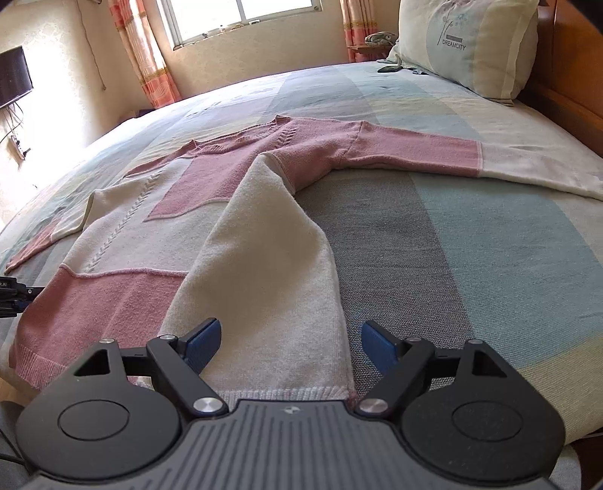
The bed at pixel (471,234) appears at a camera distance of 21.4 cm.
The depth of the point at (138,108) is 226.5 cm.
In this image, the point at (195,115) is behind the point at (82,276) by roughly 51.8 cm.
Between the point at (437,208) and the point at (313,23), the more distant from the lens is the point at (313,23).
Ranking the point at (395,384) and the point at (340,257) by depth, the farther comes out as the point at (340,257).
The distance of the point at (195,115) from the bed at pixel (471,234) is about 88.9 cm.
